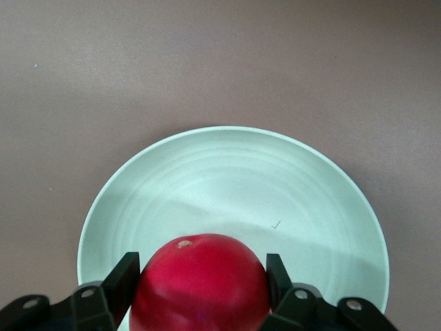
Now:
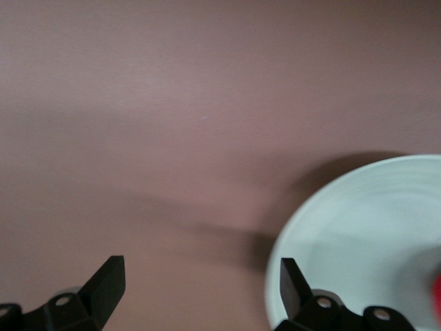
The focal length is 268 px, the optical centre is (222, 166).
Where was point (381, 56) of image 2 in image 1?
[224, 21]
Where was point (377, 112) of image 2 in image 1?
[216, 82]
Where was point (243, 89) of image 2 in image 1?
[76, 39]
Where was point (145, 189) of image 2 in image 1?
out of view
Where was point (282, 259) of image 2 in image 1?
on the gripper
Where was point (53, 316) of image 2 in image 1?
on the gripper
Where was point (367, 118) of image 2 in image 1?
[205, 88]
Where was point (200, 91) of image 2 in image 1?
[29, 34]
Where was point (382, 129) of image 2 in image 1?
[220, 102]
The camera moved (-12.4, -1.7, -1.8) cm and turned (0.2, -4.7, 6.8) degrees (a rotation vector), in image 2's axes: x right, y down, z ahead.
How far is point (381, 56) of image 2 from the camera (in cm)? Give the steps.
Match in image 1: (224, 21)
Lens distortion: small
Without the rotation = (224, 21) rotated by (-0.2, 4.7, -6.8) degrees = (229, 21)
Shift in x = 229 - 381 = -152 px
Pixels from centre = 229 - 222 = 7 px
Depth = (focal length · move right - pixels from centre · move ahead) / shift = (268 · (-12.4) - 7 · (-1.8)) / (-152) = (-3323.2 - (-12.6)) / (-152) = -3310.6 / (-152) = 21.8 cm
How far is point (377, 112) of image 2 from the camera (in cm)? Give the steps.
Match in image 1: (216, 82)
Lens distortion: small
Without the rotation = (216, 82) rotated by (-0.2, 4.7, -6.8) degrees = (228, 83)
Shift in x = 228 - 377 = -149 px
Pixels from centre = 228 - 222 = 6 px
Depth = (focal length · move right - pixels from centre · move ahead) / shift = (268 · (-12.4) - 6 · (-1.8)) / (-149) = (-3323.2 - (-10.8)) / (-149) = -3312.4 / (-149) = 22.2 cm
